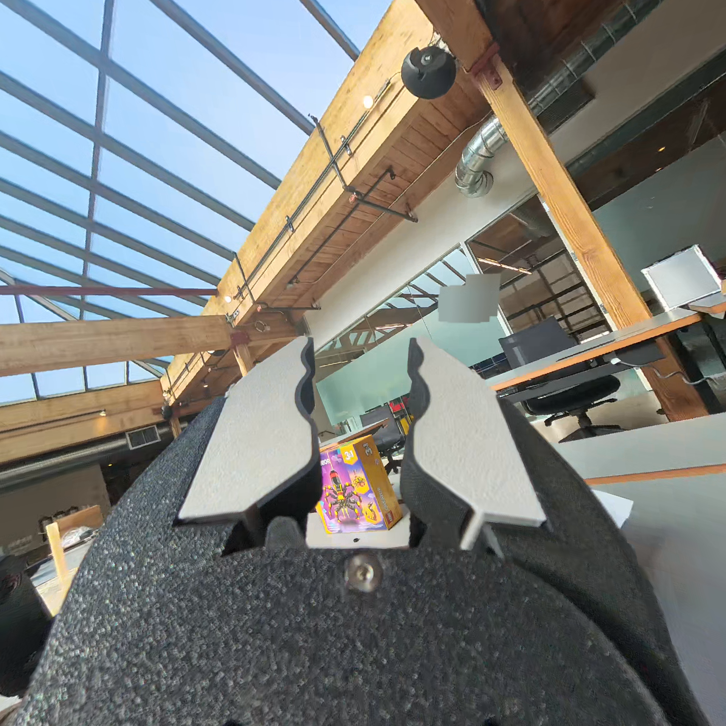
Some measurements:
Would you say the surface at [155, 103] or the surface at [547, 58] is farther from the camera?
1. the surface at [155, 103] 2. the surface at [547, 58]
1. the surface at [155, 103]

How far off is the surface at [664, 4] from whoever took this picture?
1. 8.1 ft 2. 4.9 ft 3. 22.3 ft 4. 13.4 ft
1. 8.1 ft

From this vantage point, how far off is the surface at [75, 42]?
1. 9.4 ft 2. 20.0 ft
1. 9.4 ft

